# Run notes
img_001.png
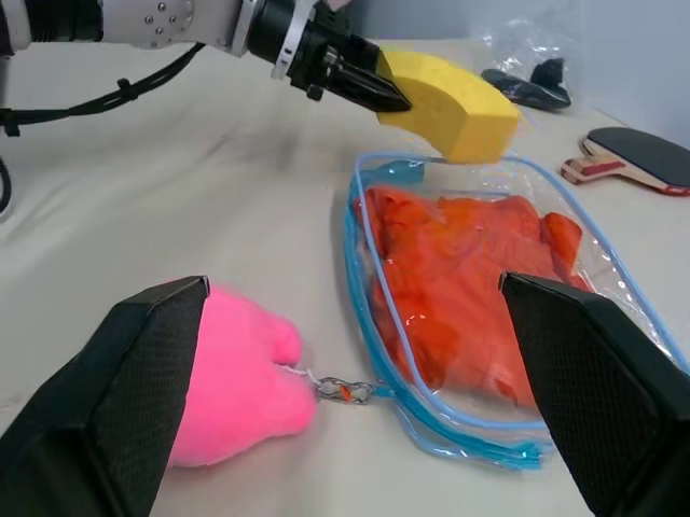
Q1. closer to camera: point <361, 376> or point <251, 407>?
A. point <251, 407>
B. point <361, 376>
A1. A. point <251, 407>

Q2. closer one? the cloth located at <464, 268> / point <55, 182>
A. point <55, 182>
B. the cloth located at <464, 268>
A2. B. the cloth located at <464, 268>

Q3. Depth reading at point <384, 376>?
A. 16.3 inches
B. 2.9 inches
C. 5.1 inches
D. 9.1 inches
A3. D. 9.1 inches

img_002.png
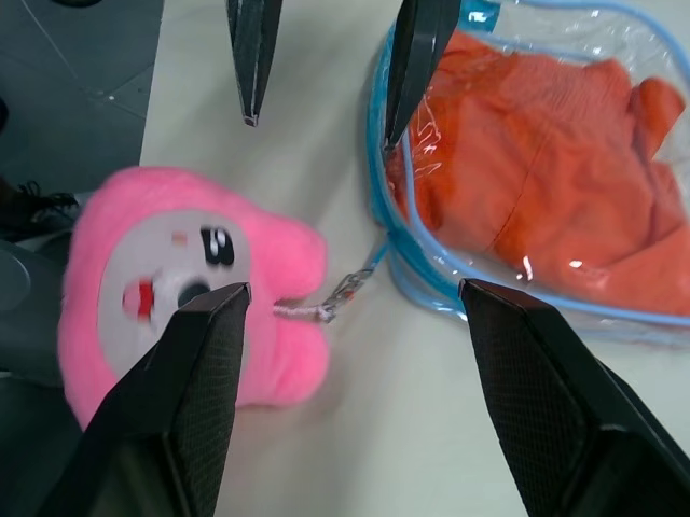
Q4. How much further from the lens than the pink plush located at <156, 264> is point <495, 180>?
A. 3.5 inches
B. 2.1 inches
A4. A. 3.5 inches

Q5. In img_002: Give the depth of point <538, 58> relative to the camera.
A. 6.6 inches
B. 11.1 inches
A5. B. 11.1 inches

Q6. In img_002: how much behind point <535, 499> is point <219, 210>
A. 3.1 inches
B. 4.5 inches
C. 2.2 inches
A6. A. 3.1 inches

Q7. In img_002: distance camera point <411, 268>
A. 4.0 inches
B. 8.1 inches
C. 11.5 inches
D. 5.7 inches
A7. B. 8.1 inches

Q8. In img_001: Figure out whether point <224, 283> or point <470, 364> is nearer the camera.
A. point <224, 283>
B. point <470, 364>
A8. B. point <470, 364>

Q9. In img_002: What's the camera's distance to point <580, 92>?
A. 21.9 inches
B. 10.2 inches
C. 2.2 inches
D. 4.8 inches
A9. B. 10.2 inches

